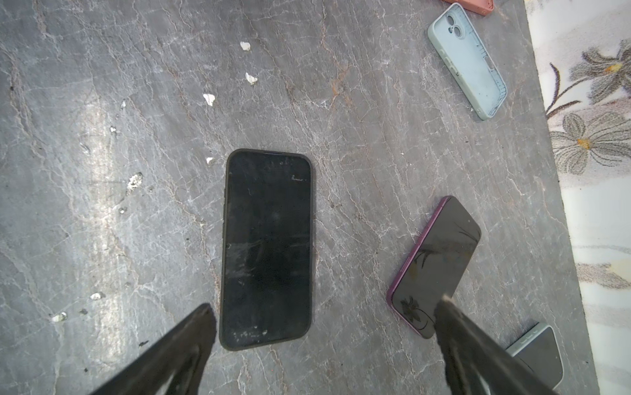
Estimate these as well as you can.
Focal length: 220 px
### How far must I translate sideways so my jaws align with the dark soft case seen at column 227, row 245? A rough figure will do.
0.07 meters to the left, roughly.

### What's the forward offset of the flat black-screened phone seen at column 267, row 246 from the fingertips along the tool axis? A rough figure will do.
Close to 0.09 meters.

### Does the flat black-screened phone seen at column 267, row 246 sit on the left-hand side of the gripper in this picture? True or false?
True

### After a 0.16 meters push forward along its pointing axis, is the end effector still shy of the dark soft case seen at column 227, row 245? True or false?
False

